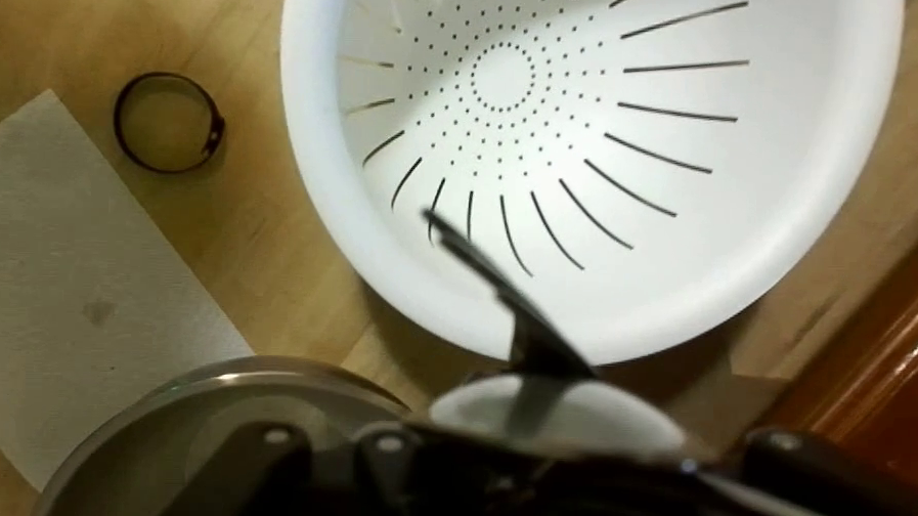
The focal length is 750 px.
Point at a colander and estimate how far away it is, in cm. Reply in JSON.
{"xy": [619, 109], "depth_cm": 45.2}
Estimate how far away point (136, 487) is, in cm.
39.4
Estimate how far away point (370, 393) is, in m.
0.371
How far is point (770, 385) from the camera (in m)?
0.548
